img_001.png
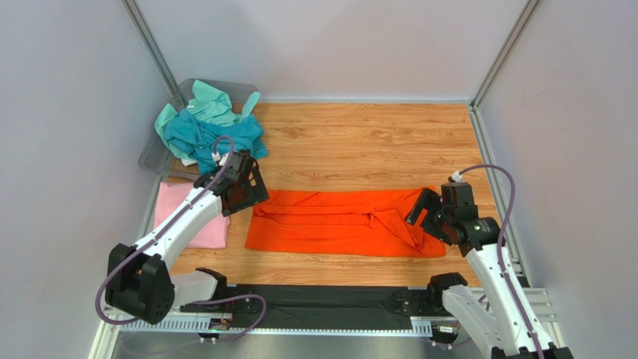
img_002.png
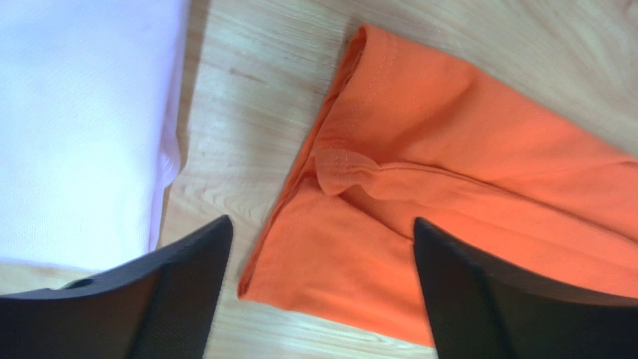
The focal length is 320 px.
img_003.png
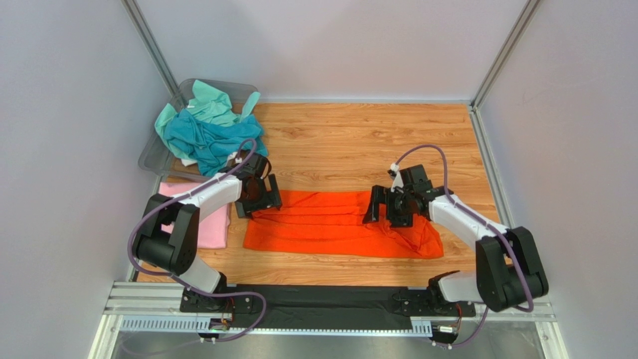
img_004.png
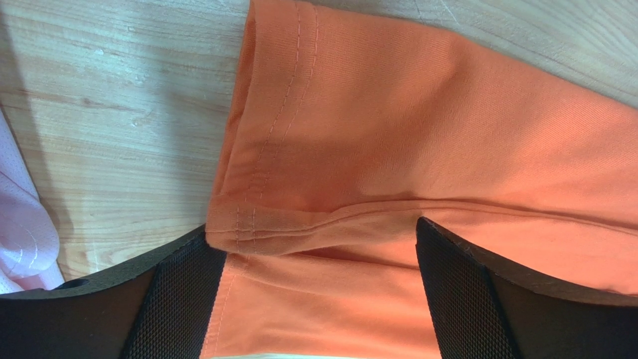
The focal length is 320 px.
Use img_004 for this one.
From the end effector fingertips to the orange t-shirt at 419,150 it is 5.4 centimetres.
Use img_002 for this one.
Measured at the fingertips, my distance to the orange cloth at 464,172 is 13.1 centimetres.
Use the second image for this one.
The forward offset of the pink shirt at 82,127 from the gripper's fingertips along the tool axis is 4.0 centimetres.
